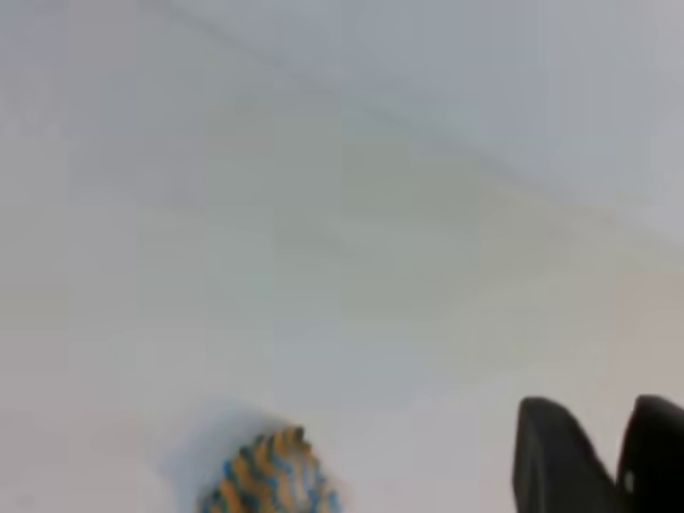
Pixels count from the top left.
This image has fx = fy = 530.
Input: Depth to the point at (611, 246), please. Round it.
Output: Looks like 9 inches.
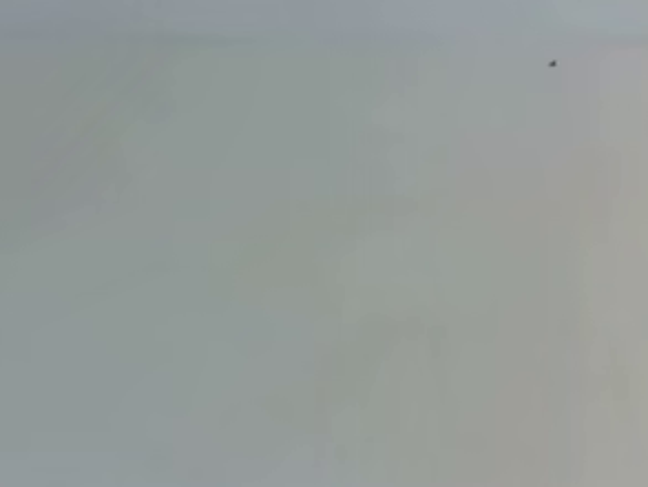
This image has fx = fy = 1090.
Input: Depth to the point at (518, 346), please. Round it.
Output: Looks like 16 inches.
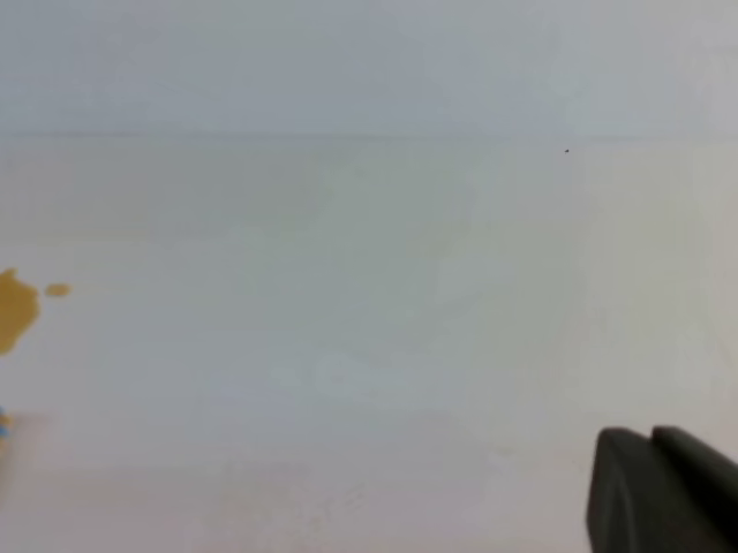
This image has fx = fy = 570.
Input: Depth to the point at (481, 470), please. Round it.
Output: Looks like 11 inches.
